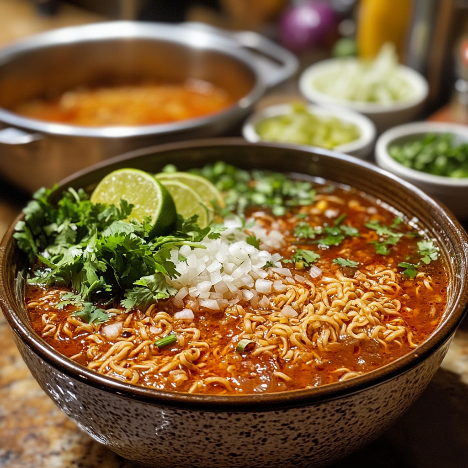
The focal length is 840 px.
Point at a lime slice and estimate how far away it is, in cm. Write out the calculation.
Position in the image: (138, 197)
Edge pixels: (103, 178), (176, 219)
Apparent span = √((176 − 103)² + (219 − 178)²) = 84 px
Real span ≈ 4.2 cm
Depth = focal length × real span / apparent span = 840 × 4.2 / 84 = 42.0 cm
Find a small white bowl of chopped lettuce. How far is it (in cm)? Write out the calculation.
Position in the image: (312, 128)
Edge pixels: (246, 121), (374, 134)
Apparent span = √((374 − 246)² + (134 − 121)²) = 129 px
Real span ≈ 8.9 cm
Depth = focal length × real span / apparent span = 840 × 8.9 / 129 = 58.0 cm
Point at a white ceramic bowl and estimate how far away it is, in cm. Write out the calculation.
Position in the image: (322, 112)
Edge pixels: (249, 117), (374, 133)
Apparent span = √((374 − 249)² + (133 − 117)²) = 126 px
Real span ≈ 8.8 cm
Depth = focal length × real span / apparent span = 840 × 8.8 / 126 = 58.7 cm
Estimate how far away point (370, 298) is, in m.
0.387
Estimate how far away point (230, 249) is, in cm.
40.0
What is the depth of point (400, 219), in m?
0.440
